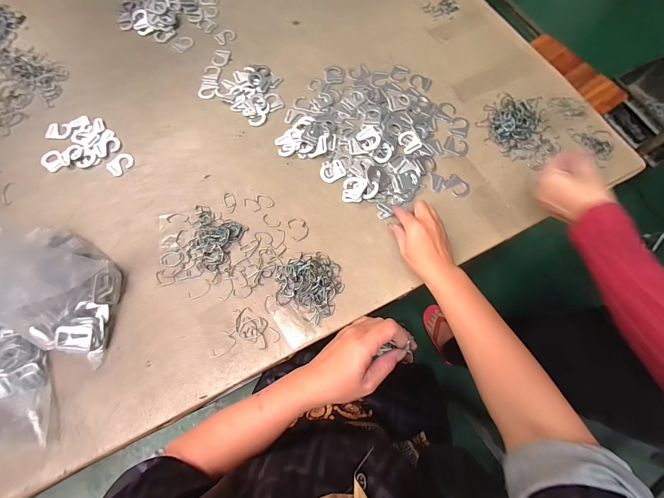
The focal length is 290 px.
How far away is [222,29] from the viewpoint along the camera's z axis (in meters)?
0.669

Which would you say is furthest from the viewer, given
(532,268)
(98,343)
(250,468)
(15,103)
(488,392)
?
(532,268)

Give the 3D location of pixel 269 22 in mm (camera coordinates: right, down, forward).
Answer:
(-145, -521, 673)

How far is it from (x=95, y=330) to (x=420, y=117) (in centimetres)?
66.2

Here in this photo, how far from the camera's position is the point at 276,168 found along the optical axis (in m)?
0.545

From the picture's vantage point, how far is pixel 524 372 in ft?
1.059

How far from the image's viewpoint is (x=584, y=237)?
1.202 feet

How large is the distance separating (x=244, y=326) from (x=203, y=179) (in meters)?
0.282

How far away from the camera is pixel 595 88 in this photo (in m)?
0.794

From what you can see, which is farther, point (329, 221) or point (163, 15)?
point (163, 15)

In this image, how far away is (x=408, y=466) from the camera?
0.300 m

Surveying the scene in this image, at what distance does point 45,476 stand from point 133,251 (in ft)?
1.080

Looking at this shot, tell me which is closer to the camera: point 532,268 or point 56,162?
point 56,162

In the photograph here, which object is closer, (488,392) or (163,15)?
(488,392)

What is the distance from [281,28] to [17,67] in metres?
0.590

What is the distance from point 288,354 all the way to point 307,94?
1.645 feet

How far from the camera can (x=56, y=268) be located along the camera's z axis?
0.449m

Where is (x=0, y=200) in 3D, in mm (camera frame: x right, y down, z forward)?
(-605, -88, 533)

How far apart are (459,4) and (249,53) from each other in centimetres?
49.1

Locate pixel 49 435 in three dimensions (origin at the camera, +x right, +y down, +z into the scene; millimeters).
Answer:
(-395, 261, 409)

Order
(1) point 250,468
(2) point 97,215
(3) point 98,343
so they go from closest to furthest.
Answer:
(1) point 250,468 → (3) point 98,343 → (2) point 97,215

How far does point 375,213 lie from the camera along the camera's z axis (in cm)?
51.3

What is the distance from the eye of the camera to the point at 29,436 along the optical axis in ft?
1.296
